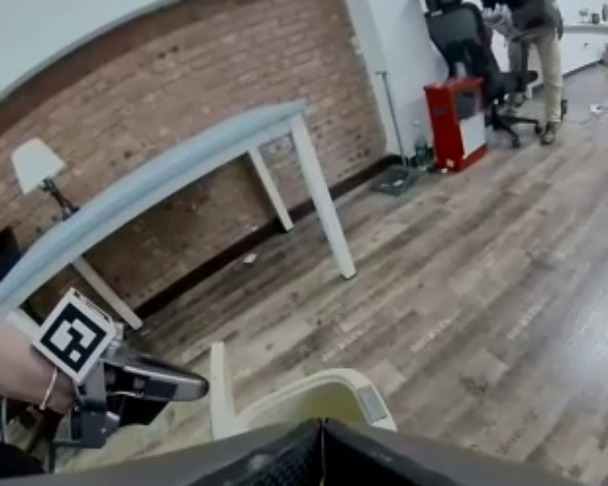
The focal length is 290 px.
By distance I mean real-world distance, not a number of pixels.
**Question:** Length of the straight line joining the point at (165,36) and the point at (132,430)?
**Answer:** around 72.0 inches

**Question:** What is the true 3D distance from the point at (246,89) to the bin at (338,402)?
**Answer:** around 63.0 inches

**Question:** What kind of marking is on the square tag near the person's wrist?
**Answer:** It has a black-and-white blocky marker pattern, like a fiducial tag.

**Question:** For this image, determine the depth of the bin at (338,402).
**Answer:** around 19.1 inches

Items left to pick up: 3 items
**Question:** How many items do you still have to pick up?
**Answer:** 3 items

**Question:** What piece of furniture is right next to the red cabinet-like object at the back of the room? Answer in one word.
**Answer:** Chair

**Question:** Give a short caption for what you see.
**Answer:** Room with a table by a brick wall

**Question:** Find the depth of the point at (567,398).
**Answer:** around 21.7 inches

